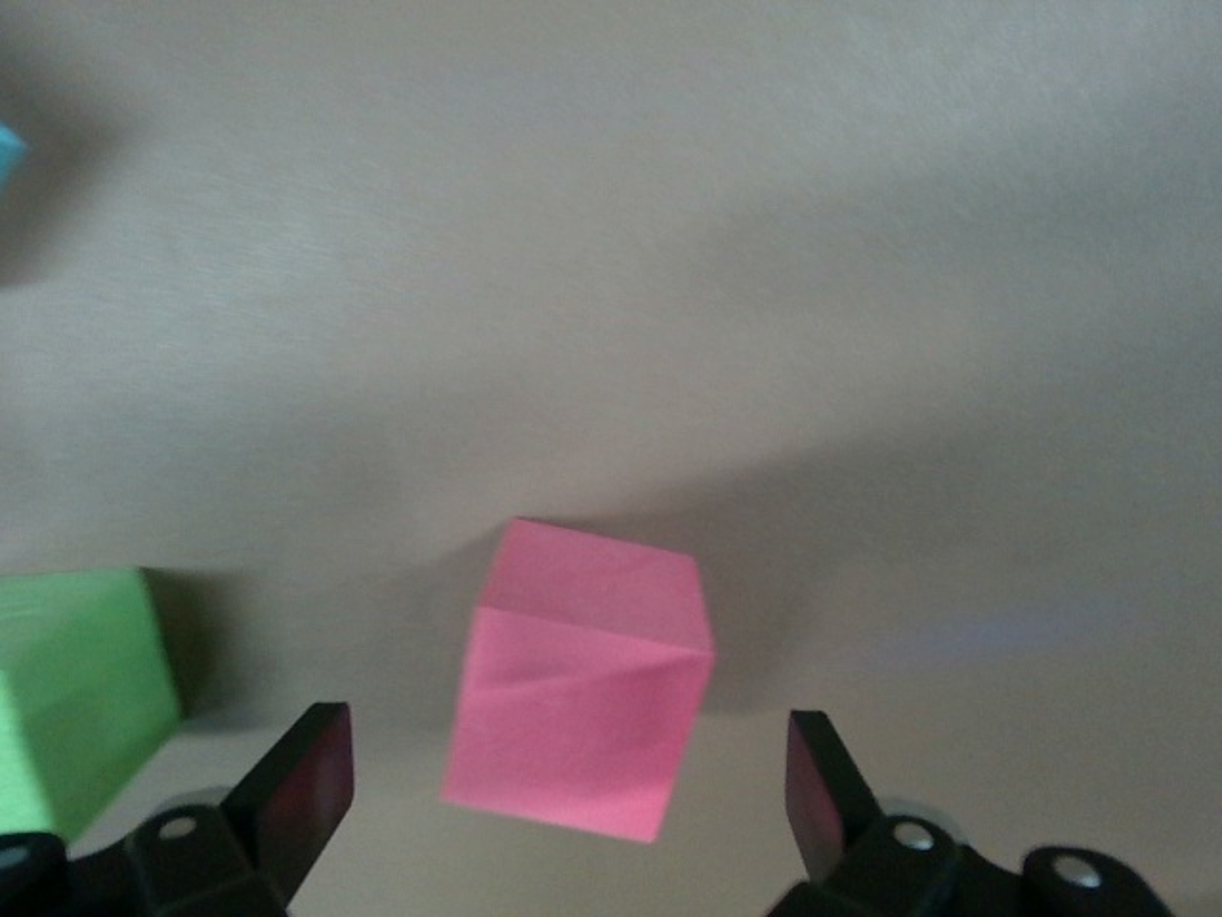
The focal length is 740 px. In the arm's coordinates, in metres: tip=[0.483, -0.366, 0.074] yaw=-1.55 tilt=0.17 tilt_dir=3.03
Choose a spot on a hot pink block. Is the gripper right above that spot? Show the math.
Hot pink block: pixel (581, 682)
Going straight down, the gripper lands at: (577, 692)
Gap right in the picture ~ 0.001 m
Gap up in the picture ~ 0.003 m
Picture right, in the arm's axes = (cos(yaw), sin(yaw)) = (cos(-1.55), sin(-1.55)) = (0.021, -1.000)
Picture up, in the arm's axes = (-sin(yaw), cos(yaw)) = (1.000, 0.021)
Move = gap right * picture right + gap up * picture up = 0.001 * (0.021, -1.000) + 0.003 * (1.000, 0.021) = (0.003, -0.001) m
New position = tip + move = (0.483, -0.366) + (0.003, -0.001) = (0.486, -0.367) m
Distance to move = sqrt(0.003**2 + (-0.001)**2) = 0.003 m
Lined up (within 0.02 m)? 0.003 < 0.02, so yes
